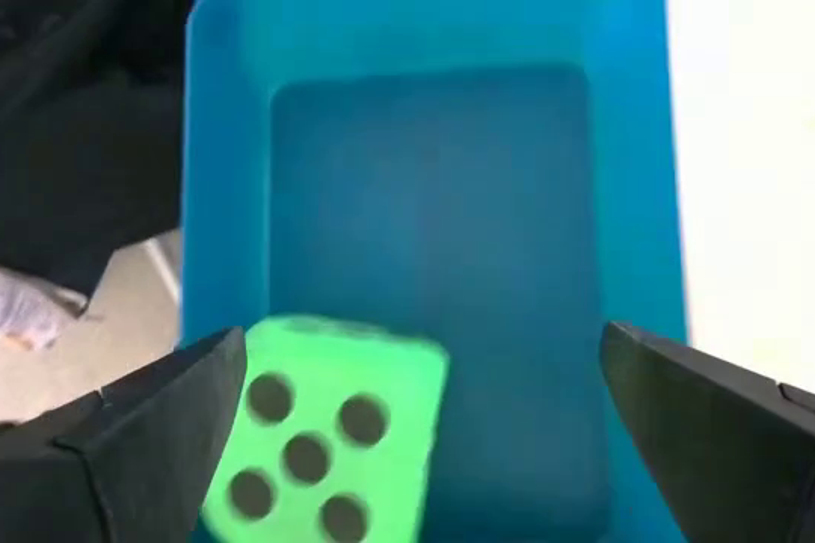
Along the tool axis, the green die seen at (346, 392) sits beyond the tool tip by 7 centimeters.
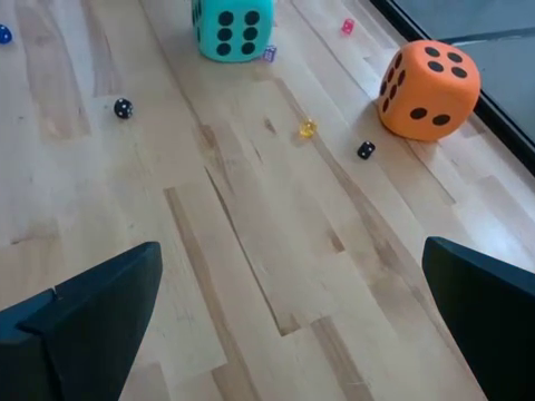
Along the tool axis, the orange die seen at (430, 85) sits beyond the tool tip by 28 centimeters.
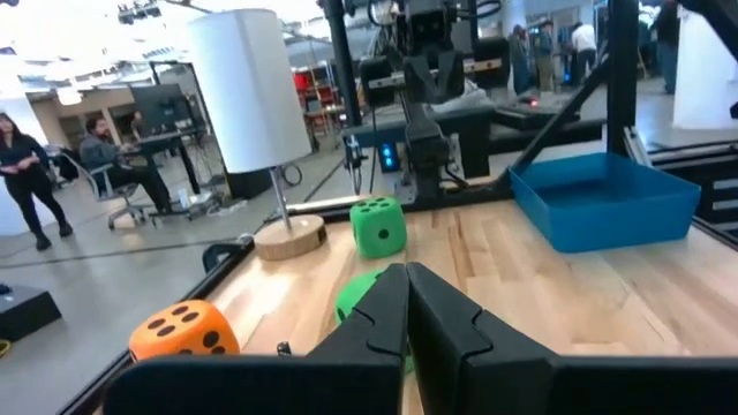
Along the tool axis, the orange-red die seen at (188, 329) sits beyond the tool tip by 21 centimeters.
